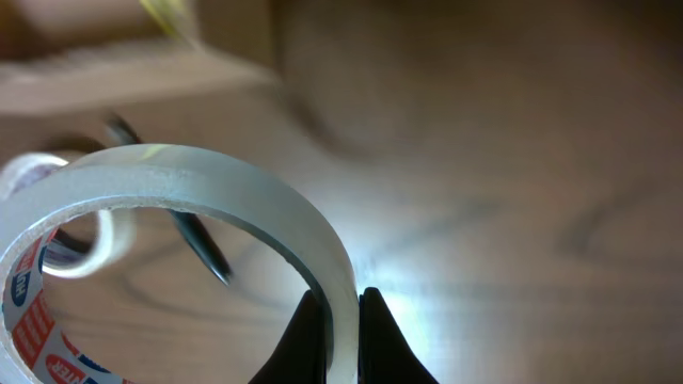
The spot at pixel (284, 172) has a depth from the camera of 9.3 inches.
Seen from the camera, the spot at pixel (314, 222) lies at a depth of 3.4 inches.
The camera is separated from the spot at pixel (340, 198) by 9.2 inches.
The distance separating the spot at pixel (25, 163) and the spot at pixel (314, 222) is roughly 10.3 inches.
